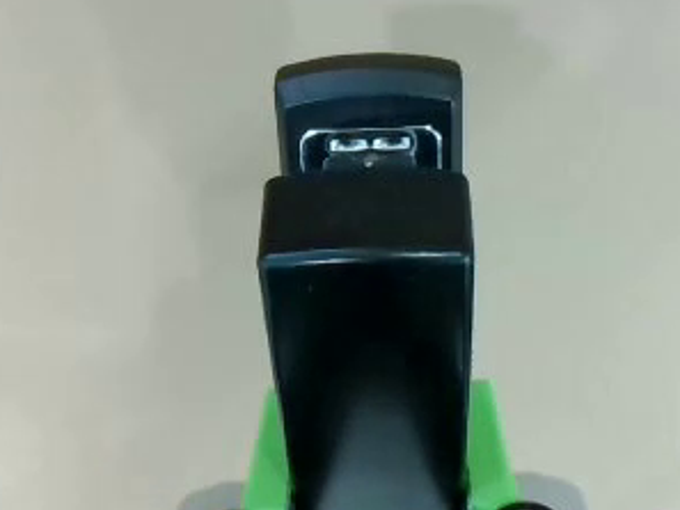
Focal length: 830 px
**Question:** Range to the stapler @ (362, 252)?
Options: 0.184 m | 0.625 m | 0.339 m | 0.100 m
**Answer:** 0.100 m

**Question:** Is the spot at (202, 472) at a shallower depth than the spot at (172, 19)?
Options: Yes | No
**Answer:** No

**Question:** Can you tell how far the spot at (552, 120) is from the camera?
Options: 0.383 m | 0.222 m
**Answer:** 0.222 m

